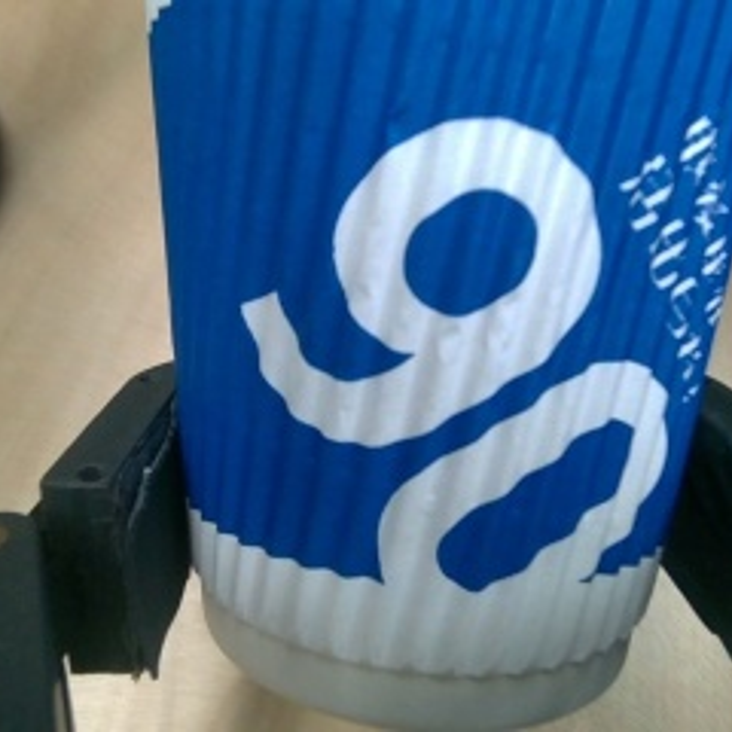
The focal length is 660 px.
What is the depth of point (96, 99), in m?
0.216
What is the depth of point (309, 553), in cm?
6.5
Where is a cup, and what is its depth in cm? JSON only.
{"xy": [462, 306], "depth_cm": 5.5}
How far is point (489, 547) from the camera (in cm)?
6.3
